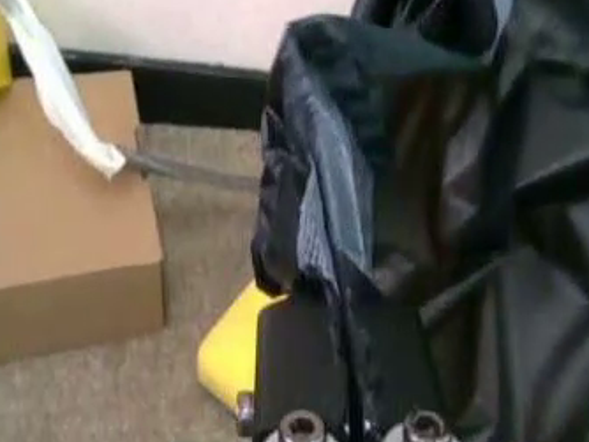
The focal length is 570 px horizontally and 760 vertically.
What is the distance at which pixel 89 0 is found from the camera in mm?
503

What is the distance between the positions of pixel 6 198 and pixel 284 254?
12.61 inches

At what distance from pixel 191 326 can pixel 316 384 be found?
1.079ft

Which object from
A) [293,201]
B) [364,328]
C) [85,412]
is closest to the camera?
[364,328]

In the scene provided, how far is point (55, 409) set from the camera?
1.200 ft

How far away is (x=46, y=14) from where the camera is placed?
0.509m

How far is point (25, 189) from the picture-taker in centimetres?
39.7

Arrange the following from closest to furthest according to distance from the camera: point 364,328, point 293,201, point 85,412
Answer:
1. point 364,328
2. point 293,201
3. point 85,412

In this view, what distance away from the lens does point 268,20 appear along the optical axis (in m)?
0.518

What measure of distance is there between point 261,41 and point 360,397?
455 millimetres

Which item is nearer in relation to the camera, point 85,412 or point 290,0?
point 85,412

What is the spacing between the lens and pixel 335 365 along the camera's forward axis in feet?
0.350

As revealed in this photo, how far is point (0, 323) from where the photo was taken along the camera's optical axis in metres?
0.363

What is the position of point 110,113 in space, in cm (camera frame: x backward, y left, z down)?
(-46.0, 14.8, -6.4)

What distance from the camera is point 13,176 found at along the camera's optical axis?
15.82 inches

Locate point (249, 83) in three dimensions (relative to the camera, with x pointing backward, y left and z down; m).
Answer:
(-0.543, 0.042, -0.095)

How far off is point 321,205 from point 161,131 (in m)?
0.446

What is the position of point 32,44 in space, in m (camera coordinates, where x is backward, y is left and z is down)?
(-0.413, 0.189, -0.095)

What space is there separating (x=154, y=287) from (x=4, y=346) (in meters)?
0.104

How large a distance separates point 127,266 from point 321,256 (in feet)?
0.888

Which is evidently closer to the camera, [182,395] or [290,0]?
[182,395]

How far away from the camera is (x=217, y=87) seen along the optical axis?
54.4cm
